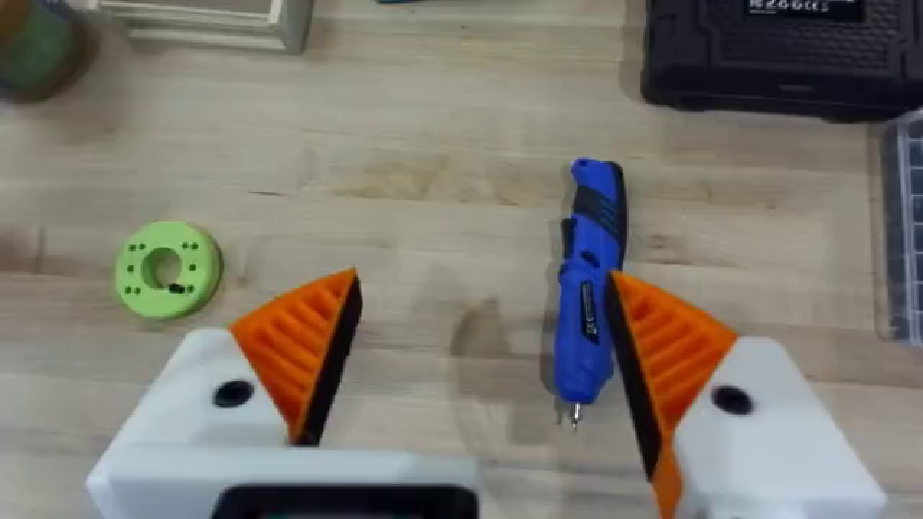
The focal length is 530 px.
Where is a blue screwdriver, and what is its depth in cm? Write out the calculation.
Pixel: (594, 229)
Opposite edges: (584, 404), (598, 161)
Apparent size = sqrt((598 - 584)^2 + (404 - 161)^2) = 243 px
Real size ≈ 20.0 cm
Depth = focal length * real size / apparent size = 530 * 20.0 / 243 = 43.6 cm
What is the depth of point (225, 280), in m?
0.484
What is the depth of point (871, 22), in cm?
42.5
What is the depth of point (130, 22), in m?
0.522
